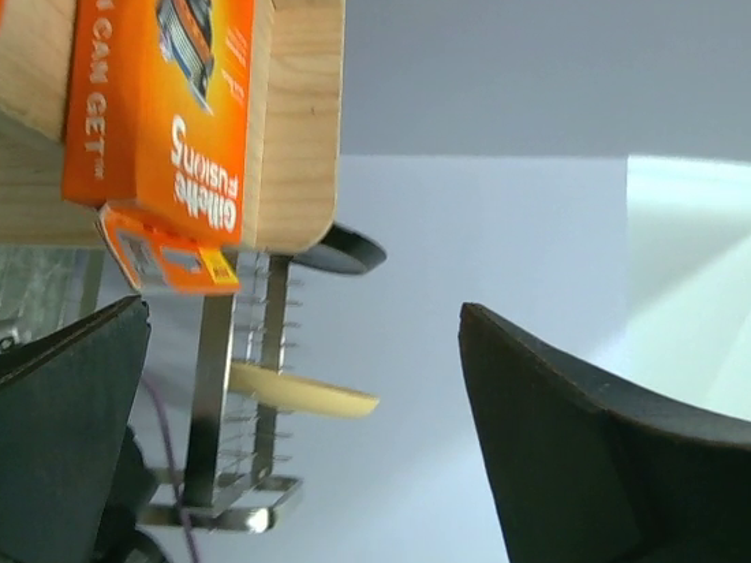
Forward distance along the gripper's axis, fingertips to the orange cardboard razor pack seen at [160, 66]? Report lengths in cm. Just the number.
6.7

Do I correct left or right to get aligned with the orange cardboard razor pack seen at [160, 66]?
left

